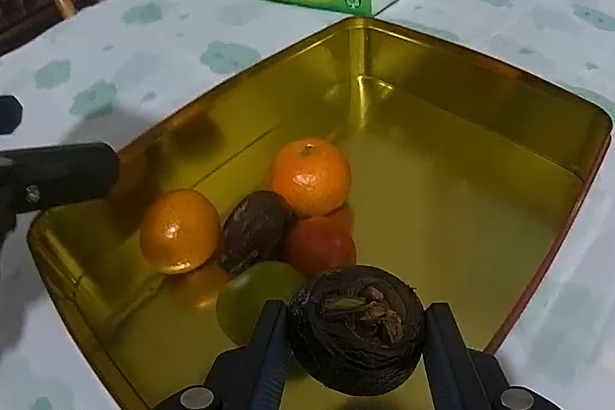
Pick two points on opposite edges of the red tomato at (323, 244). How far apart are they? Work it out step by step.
Actual span ≈ 2.9 cm
Edge pixels: (284, 253), (353, 239)
Span in the image = √((353 - 284)² + (253 - 239)²) = 70 px
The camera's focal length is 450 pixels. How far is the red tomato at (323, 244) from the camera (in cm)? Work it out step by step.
Depth = focal length · actual span / span in the image = 450 · 2.9 / 70 = 18.6 cm
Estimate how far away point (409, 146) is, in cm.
25.6
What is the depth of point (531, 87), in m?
0.22
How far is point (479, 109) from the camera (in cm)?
25.7
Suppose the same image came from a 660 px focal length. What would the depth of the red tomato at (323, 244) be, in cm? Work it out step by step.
Depth = focal length · actual span / span in the image = 660 · 2.9 / 70 = 27.3 cm
